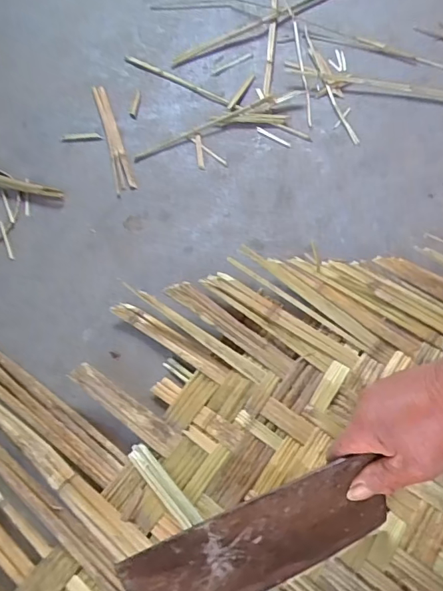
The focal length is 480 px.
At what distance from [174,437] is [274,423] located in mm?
95

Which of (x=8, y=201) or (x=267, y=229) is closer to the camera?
(x=267, y=229)

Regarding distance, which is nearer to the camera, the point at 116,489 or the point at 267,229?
the point at 116,489

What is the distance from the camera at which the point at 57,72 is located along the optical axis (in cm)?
81.5

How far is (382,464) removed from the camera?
1.092ft

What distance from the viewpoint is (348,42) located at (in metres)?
0.790

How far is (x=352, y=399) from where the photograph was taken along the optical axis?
17.93 inches

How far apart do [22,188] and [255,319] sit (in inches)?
15.09

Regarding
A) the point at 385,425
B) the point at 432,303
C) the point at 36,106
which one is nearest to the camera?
the point at 385,425

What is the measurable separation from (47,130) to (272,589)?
2.205 feet

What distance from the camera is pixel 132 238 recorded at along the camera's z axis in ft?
1.991

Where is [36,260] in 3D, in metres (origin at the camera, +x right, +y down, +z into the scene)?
(-0.228, -0.043, 0.601)

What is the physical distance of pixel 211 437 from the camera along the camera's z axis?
45.2 centimetres

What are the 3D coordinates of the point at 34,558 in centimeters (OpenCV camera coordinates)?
(-15.5, 21.9, 40.9)

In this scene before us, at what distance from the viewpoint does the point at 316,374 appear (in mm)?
475

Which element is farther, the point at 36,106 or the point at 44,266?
the point at 36,106

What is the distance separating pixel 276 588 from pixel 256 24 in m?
0.835

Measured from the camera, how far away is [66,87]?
798 millimetres

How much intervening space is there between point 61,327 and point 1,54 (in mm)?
560

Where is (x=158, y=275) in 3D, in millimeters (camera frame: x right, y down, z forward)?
(-75, -24, 579)

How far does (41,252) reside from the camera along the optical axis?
1.997ft

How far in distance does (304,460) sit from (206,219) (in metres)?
0.320

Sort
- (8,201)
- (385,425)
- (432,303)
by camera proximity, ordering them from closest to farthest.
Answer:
(385,425)
(432,303)
(8,201)
